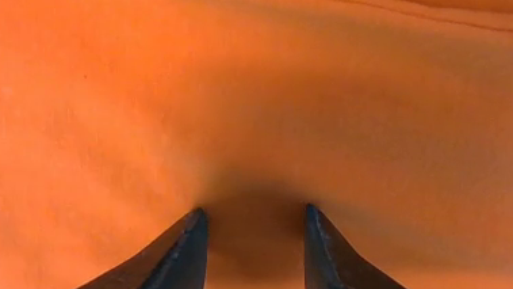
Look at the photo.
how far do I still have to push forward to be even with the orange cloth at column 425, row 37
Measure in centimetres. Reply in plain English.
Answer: The remaining forward travel before the fingers are even with the orange cloth at column 425, row 37 is 2.0 centimetres.
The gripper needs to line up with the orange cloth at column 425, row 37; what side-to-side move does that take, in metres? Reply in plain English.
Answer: The lateral move that lines the hand up with the orange cloth at column 425, row 37 is 0.041 metres to the right.
